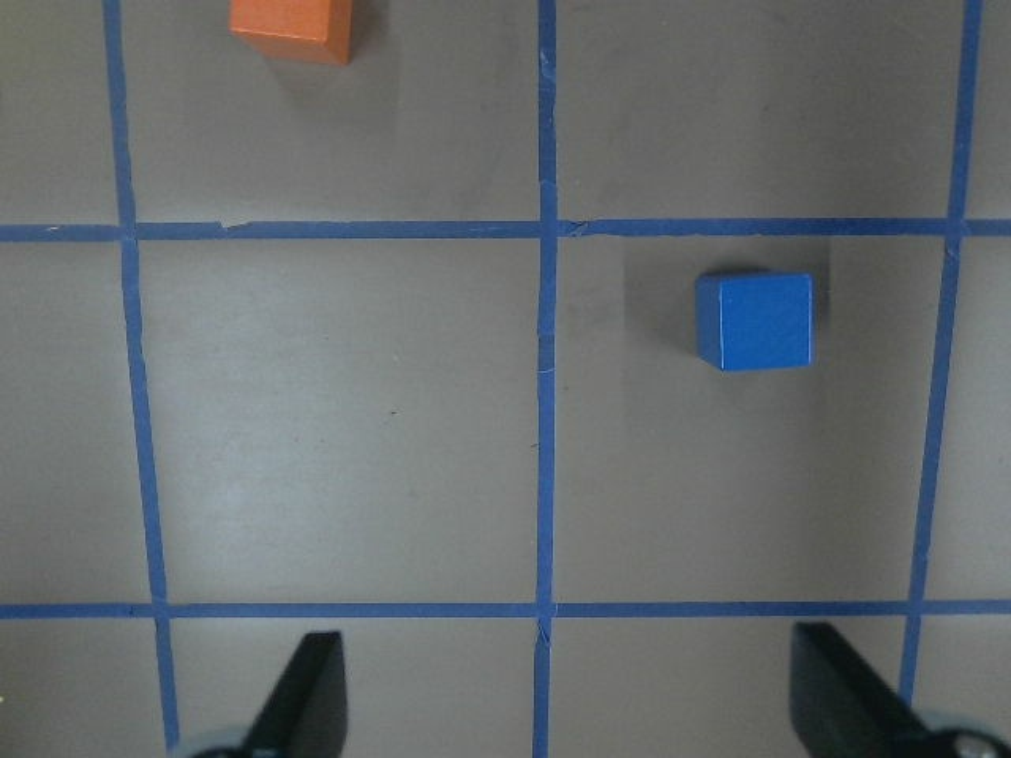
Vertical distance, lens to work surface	44 cm
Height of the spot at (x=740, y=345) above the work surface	5 cm
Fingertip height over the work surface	29 cm
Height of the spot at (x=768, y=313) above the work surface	5 cm
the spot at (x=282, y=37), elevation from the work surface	5 cm
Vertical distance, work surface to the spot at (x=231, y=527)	0 cm
